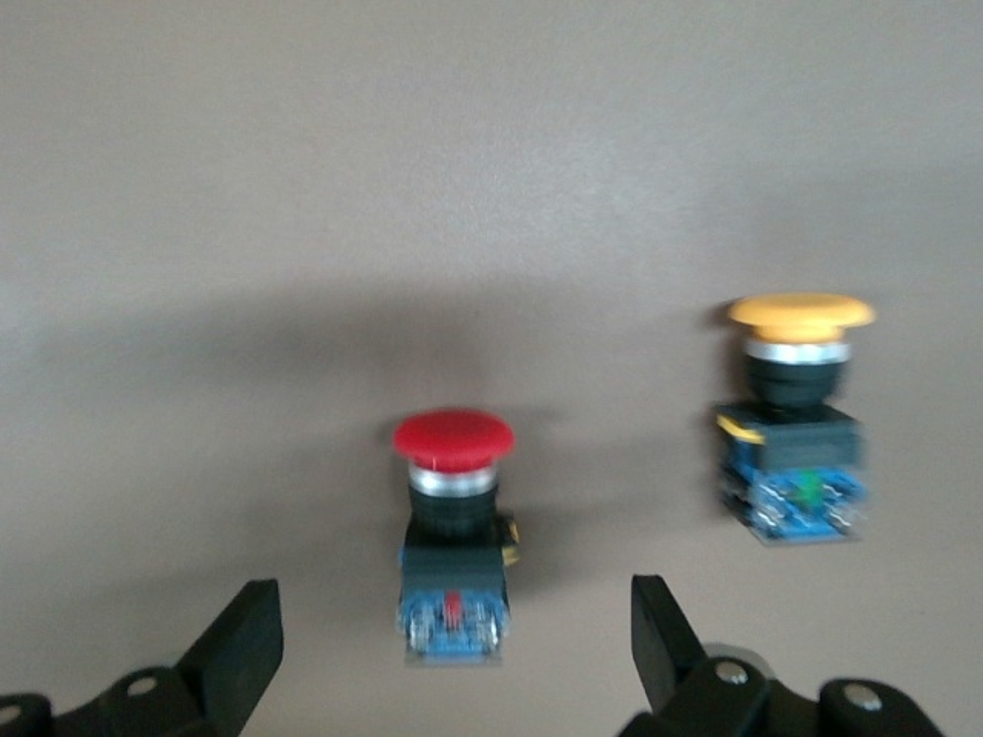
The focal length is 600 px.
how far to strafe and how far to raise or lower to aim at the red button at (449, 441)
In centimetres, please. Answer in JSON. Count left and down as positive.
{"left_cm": 0.3, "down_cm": -3.6}
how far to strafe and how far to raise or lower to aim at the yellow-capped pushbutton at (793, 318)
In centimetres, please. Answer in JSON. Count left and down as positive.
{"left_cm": -10.0, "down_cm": -7.3}
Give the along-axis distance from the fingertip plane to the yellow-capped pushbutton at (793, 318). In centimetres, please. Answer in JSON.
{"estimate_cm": 2.1}
